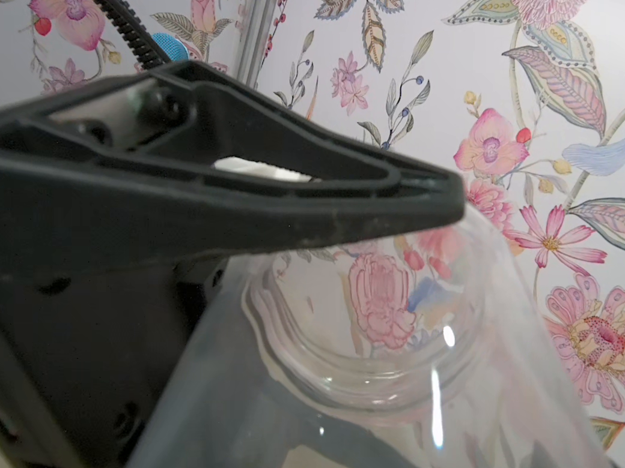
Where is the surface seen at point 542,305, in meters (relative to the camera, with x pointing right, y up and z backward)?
(0.303, -0.088, -0.494)

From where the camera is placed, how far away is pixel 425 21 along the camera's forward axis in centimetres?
57.9

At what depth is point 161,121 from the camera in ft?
0.328

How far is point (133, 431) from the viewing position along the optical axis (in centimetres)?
9.6

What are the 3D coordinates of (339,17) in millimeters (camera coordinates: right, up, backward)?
(51, 347, -686)

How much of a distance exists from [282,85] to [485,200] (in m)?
0.450

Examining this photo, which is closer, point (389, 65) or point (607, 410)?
point (607, 410)

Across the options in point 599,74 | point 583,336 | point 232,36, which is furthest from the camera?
point 232,36

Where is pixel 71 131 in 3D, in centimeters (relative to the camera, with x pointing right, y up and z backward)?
(-4.2, 1.7, -7.8)

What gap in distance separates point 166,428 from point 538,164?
1.712 feet

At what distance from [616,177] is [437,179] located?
48.2cm

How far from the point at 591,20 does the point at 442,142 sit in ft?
0.739

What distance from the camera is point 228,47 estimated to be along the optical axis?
79.6cm

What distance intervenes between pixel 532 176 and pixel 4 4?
0.707 metres

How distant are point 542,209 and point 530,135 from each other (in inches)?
3.60

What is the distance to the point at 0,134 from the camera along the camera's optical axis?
7.2 centimetres

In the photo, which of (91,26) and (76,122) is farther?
(91,26)

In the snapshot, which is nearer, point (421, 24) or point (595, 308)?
point (595, 308)

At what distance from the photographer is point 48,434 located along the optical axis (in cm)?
8.5

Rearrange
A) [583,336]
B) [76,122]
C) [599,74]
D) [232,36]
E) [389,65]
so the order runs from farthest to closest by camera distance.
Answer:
[232,36]
[389,65]
[583,336]
[599,74]
[76,122]

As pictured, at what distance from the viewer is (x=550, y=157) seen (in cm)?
47.5

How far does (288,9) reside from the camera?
2.513 feet

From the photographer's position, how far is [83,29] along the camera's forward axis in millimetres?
634
